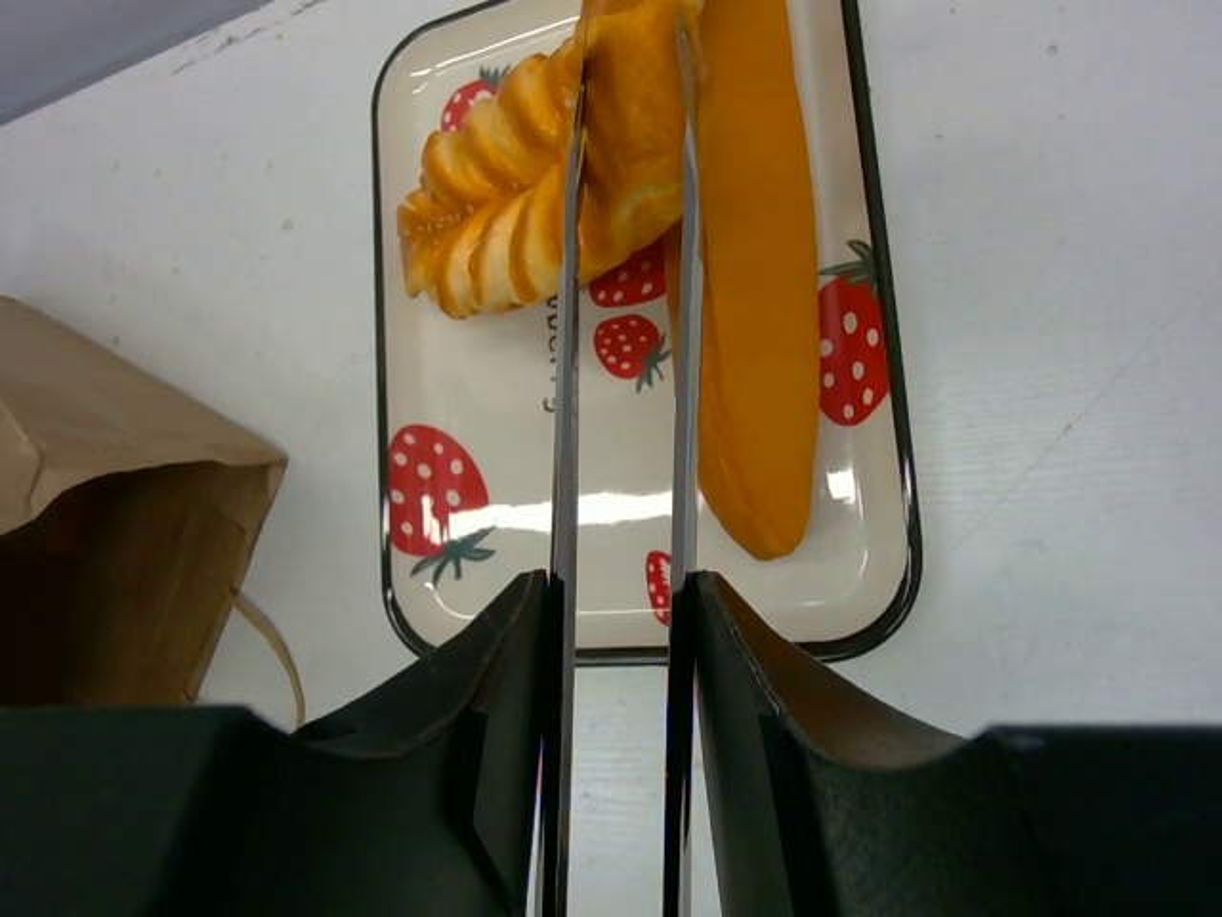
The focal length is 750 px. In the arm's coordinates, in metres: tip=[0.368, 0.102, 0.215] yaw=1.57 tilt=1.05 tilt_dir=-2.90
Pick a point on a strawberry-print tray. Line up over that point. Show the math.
Strawberry-print tray: pixel (464, 425)
Where the gripper would land: (795, 562)
Gap right in the image ~ -0.172 m
Gap up in the image ~ 0.073 m
Image right, in the arm's axes = (cos(yaw), sin(yaw)) = (cos(1.57), sin(1.57)) = (0.001, 1.000)
Image up, in the arm's axes = (-sin(yaw), cos(yaw)) = (-1.000, 0.001)
Move = gap right * image right + gap up * image up = -0.172 * (0.001, 1.000) + 0.073 * (-1.000, 0.001) = (-0.073, -0.172) m
Goal = tip + move = (0.368, 0.102) + (-0.073, -0.172) = (0.295, -0.070) m
Distance to move = sqrt((-0.073)**2 + (-0.172)**2) = 0.187 m
Lined up already (within 0.02 m)? 0.187 >= 0.02, so no
